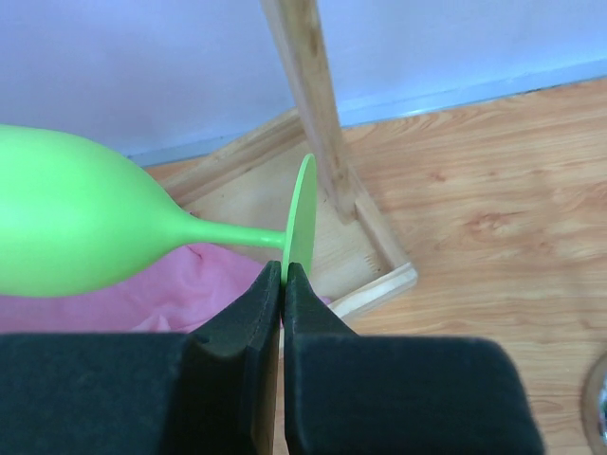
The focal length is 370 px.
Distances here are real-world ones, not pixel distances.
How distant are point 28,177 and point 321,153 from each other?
18.8cm

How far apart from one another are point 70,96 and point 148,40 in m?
0.134

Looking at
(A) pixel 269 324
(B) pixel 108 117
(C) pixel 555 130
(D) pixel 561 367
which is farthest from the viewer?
(B) pixel 108 117

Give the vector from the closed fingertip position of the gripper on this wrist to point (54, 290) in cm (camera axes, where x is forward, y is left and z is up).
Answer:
(0.6, 9.8, -0.8)

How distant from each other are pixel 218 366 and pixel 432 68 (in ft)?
1.539

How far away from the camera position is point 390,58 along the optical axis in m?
0.414

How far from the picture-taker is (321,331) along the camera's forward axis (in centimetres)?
8.1

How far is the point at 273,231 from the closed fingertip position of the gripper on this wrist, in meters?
0.021

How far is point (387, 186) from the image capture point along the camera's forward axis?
0.425m

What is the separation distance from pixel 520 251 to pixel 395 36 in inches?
10.12

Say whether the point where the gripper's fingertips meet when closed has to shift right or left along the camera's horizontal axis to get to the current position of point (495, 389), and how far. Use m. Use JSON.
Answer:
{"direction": "right", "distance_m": 0.023}

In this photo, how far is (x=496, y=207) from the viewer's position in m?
0.389

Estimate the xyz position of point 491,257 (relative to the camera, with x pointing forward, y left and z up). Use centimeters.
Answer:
(37.2, -19.4, -3.3)

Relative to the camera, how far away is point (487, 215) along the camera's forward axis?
388mm

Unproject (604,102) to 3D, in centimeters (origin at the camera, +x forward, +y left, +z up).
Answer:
(40.3, -33.6, 13.5)

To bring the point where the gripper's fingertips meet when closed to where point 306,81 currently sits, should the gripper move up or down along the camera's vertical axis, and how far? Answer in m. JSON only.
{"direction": "up", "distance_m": 0.099}

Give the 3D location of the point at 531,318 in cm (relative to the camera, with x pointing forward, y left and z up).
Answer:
(34.5, -21.8, -8.8)

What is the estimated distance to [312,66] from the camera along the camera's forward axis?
19.5 centimetres

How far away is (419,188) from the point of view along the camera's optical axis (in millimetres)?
415

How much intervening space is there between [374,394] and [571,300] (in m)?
0.404

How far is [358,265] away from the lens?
394 millimetres

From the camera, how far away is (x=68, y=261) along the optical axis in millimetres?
147

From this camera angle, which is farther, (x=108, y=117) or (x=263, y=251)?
(x=108, y=117)

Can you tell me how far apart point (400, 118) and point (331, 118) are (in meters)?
0.244

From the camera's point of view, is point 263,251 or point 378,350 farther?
point 263,251

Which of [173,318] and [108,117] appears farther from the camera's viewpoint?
[108,117]

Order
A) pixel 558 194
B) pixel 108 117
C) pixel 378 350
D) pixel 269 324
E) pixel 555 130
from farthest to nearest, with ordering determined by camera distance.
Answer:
1. pixel 108 117
2. pixel 555 130
3. pixel 558 194
4. pixel 269 324
5. pixel 378 350
